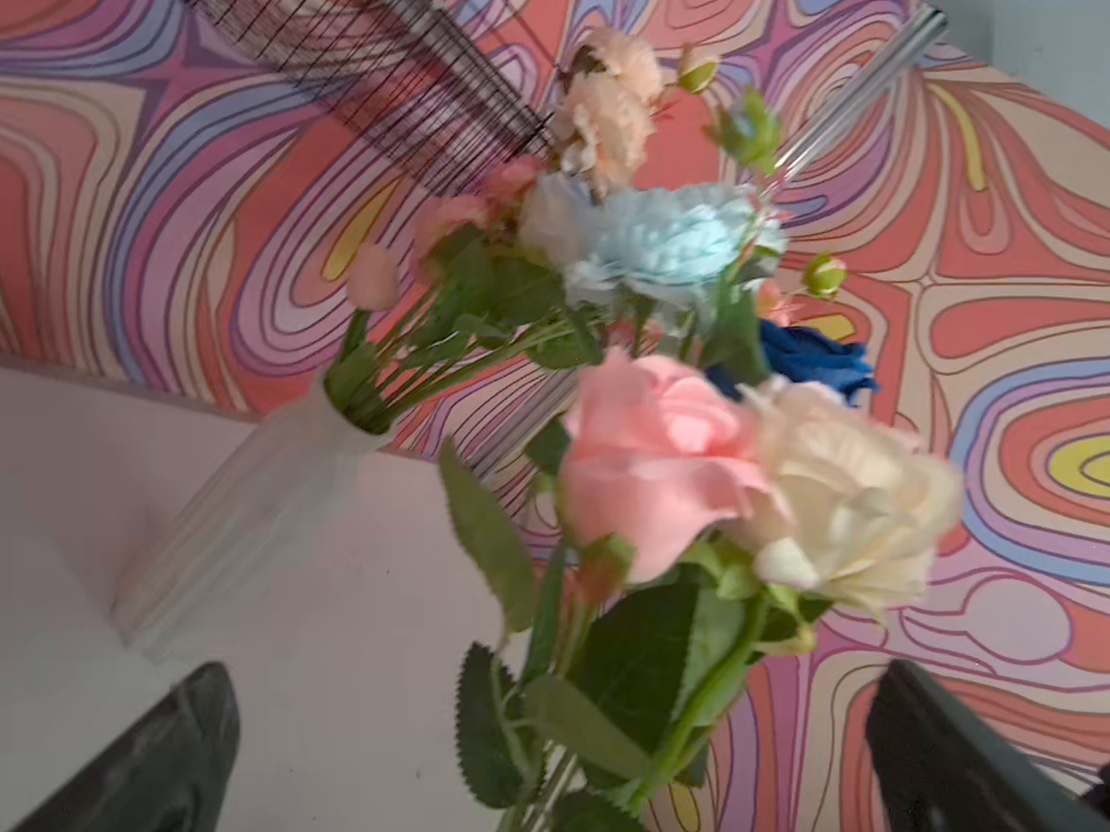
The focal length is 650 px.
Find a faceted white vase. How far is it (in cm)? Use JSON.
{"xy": [280, 485], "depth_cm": 43.9}
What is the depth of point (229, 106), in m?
0.560
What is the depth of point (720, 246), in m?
0.271
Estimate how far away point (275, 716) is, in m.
0.525
